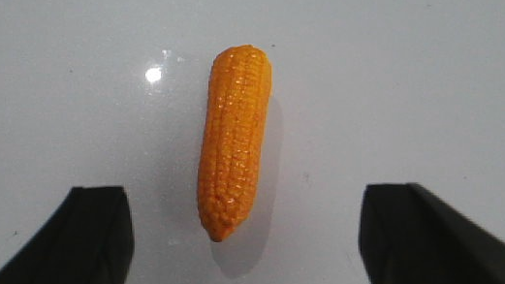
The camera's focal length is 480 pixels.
**Question:** How wide does the hand have to open to take the corn at (x=240, y=78), in millimetres?
**Answer:** roughly 37 millimeters

**Question:** The corn at (x=240, y=78) — how long is it, in millimetres?
**Answer:** roughly 132 millimeters

**Question:** From the camera, how far is the corn at (x=240, y=78), in millimetres?
**Answer:** roughly 322 millimeters

